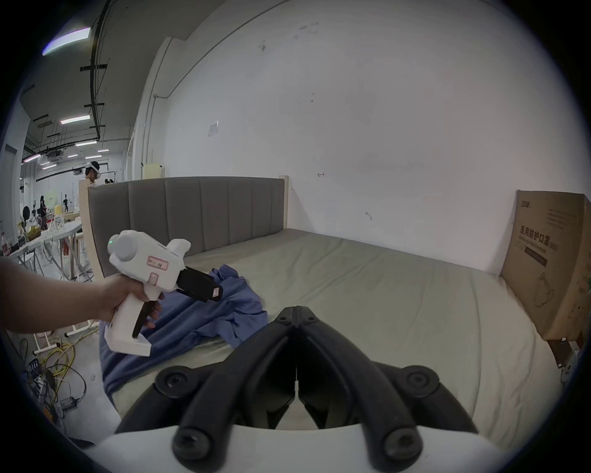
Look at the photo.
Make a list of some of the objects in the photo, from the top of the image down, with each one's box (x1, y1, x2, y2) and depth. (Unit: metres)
gray upholstered headboard: [88, 177, 285, 276]; 0.751 m
blue cloth: [99, 265, 268, 398]; 0.293 m

